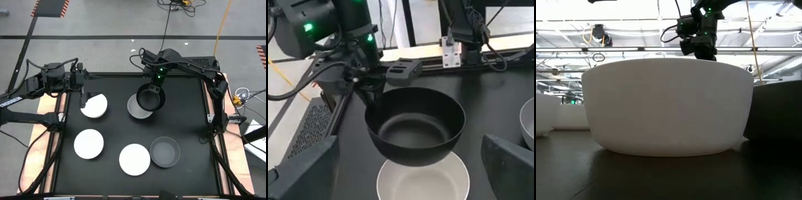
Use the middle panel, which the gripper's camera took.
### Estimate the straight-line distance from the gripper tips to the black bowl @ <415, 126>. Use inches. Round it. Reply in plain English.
Approximately 14 inches.

